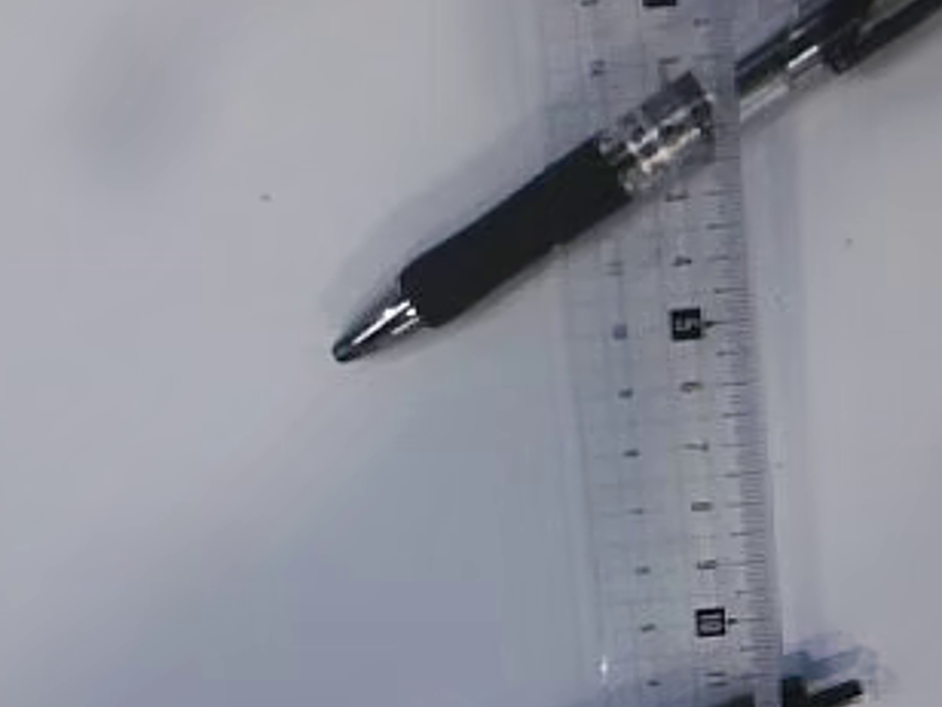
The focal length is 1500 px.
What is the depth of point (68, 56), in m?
0.239
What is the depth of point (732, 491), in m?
0.243
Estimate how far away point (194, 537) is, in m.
0.259
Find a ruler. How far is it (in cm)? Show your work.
Position in the image: (659, 289)
Edges: (579, 446), (765, 433)
Apparent size = sqrt((765 - 579)**2 + (446 - 433)**2) = 186 px
Real size ~ 3.0 cm
Depth = focal length * real size / apparent size = 1500 * 3.0 / 186 = 24.2 cm
